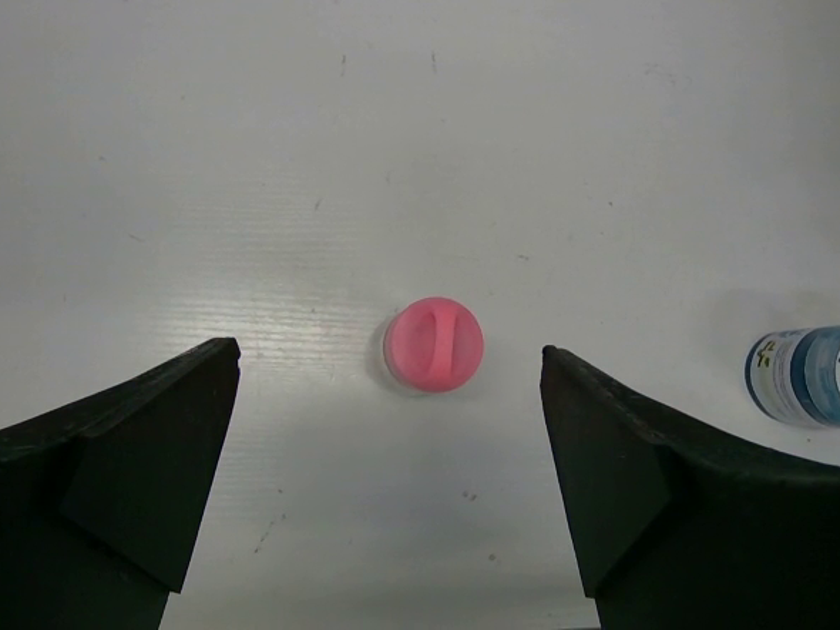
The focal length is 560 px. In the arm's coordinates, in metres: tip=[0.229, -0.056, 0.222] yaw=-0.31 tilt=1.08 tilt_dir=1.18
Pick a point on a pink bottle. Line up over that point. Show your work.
Pink bottle: pixel (434, 345)
Going straight down, the gripper lands at: (352, 383)
Gap right in the picture ~ 0.029 m
Gap up in the picture ~ 0.011 m
Picture right, in the arm's axes = (cos(yaw), sin(yaw)) = (cos(-0.31), sin(-0.31)) = (0.952, -0.305)
Picture up, in the arm's axes = (-sin(yaw), cos(yaw)) = (0.305, 0.952)
Move = gap right * picture right + gap up * picture up = 0.029 * (0.952, -0.305) + 0.011 * (0.305, 0.952) = (0.031, 0.002) m
Goal = tip + move = (0.229, -0.056) + (0.031, 0.002) = (0.260, -0.054) m
Distance to move = sqrt(0.031**2 + 0.002**2) = 0.031 m
Lined up before the move (within 0.02 m)? 0.031 >= 0.02, so no
